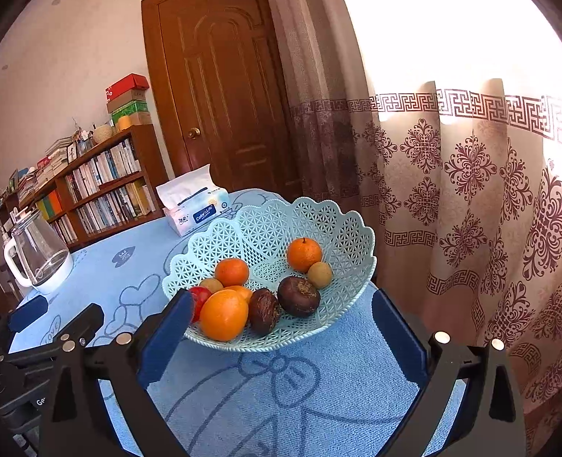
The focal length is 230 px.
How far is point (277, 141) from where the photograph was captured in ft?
4.185

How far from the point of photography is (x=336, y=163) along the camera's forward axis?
0.889 m

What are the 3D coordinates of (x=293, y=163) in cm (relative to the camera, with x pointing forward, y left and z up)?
(133.7, -7.8, 39.3)

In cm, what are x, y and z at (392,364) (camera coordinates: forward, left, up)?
(13.6, -8.7, -10.5)

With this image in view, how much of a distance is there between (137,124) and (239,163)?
0.675 meters

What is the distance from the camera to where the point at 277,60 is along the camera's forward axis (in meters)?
1.053

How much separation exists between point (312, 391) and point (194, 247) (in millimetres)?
211

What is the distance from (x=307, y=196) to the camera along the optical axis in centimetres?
116.0

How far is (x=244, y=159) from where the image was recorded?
1.307 metres

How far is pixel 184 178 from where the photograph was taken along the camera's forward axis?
421mm

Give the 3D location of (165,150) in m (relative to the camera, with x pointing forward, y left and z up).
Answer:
(1.228, 0.727, 0.489)

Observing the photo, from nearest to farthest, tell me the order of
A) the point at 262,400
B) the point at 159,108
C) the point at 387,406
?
the point at 387,406
the point at 262,400
the point at 159,108

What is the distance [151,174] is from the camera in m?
1.110

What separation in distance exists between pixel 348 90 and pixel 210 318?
874mm

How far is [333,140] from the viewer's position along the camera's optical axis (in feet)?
2.778

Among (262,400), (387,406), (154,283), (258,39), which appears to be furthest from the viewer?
(258,39)

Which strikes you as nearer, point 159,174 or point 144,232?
point 144,232

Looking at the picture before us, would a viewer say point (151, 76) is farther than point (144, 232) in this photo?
Yes

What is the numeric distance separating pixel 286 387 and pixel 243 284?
5.00 inches

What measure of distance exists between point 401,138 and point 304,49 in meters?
0.575

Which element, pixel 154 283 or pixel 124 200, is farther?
pixel 124 200

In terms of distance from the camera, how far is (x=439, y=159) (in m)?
0.463

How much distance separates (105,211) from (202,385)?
5.040 feet
